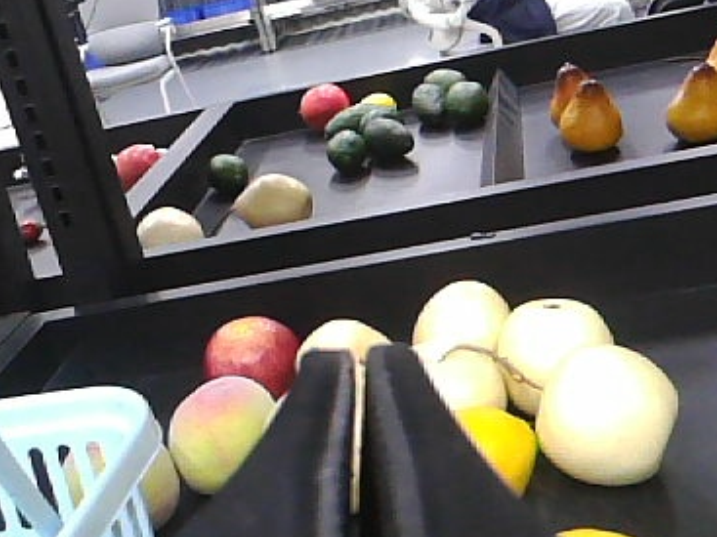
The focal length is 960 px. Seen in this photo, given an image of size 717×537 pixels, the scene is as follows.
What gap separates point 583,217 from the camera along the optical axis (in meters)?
0.815

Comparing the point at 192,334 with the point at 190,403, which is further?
the point at 192,334

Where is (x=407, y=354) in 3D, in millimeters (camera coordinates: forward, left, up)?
(114, -6, -10)

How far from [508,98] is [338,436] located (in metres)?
1.394

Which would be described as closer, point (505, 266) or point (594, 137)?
point (505, 266)

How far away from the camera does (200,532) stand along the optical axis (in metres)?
0.079

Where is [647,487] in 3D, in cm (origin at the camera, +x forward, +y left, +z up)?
(58.5, -16.9, -12.7)

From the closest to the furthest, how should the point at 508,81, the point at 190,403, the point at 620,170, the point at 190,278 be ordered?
1. the point at 190,403
2. the point at 620,170
3. the point at 190,278
4. the point at 508,81

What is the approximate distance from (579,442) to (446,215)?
37.6cm

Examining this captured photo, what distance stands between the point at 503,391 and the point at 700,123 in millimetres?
601

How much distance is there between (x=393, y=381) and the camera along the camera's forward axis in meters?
0.108

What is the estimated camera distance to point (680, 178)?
0.881 metres

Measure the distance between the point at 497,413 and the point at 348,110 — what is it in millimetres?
917

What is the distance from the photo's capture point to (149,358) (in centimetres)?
87.6

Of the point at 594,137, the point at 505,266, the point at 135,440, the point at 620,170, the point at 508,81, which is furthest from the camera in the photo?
the point at 508,81

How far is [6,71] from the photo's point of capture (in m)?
0.816

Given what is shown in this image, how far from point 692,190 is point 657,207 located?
10.9 centimetres

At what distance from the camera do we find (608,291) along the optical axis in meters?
0.814

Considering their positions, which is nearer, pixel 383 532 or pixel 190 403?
pixel 383 532

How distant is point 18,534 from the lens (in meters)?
0.537

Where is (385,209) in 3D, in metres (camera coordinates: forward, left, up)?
(0.925, -0.026, 0.056)

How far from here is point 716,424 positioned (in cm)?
62.6

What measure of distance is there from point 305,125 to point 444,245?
82.8 centimetres
